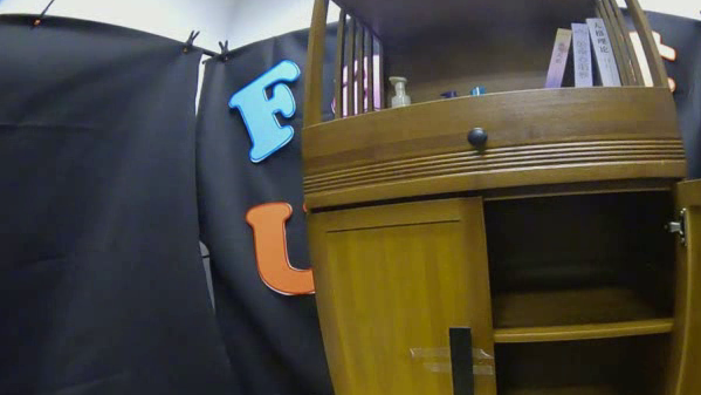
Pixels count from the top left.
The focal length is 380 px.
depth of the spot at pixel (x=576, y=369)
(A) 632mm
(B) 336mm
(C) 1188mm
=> A
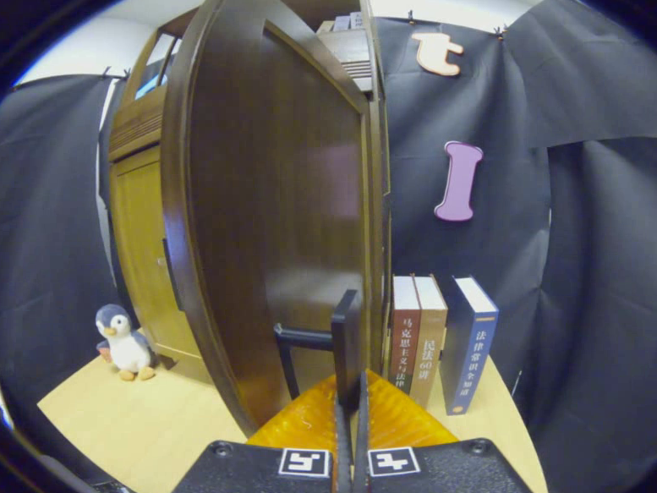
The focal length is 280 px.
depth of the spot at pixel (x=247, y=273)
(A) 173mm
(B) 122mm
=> B
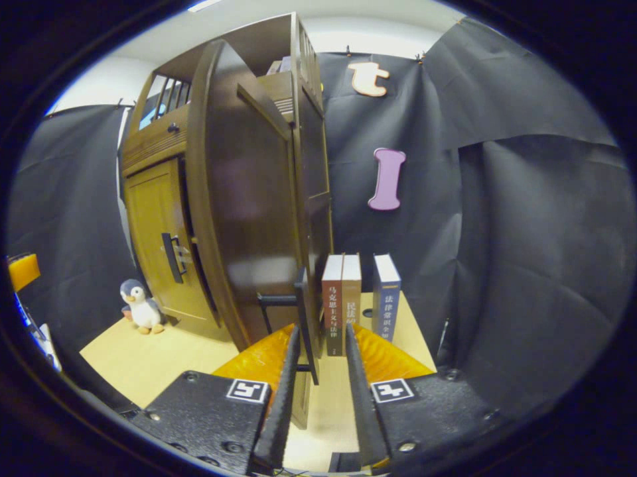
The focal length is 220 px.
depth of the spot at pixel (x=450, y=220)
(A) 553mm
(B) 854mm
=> B
